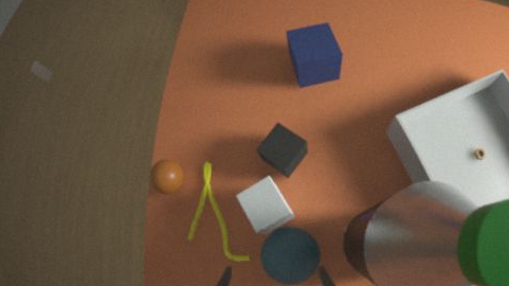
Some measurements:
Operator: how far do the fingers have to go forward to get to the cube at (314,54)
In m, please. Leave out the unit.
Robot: 0.157
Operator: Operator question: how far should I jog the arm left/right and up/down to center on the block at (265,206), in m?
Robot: 0.009 left, 0.008 up
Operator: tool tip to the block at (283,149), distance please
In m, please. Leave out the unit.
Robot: 0.151
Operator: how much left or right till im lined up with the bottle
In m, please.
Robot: 0.061 right
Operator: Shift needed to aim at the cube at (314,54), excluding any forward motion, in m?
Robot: 0.043 right, 0.160 up
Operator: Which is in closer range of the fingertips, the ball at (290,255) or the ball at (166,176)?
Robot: ball at (290,255)
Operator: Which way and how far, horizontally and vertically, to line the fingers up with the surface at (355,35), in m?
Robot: 0.110 right, 0.214 up
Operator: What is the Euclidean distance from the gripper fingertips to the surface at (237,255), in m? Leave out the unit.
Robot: 0.156
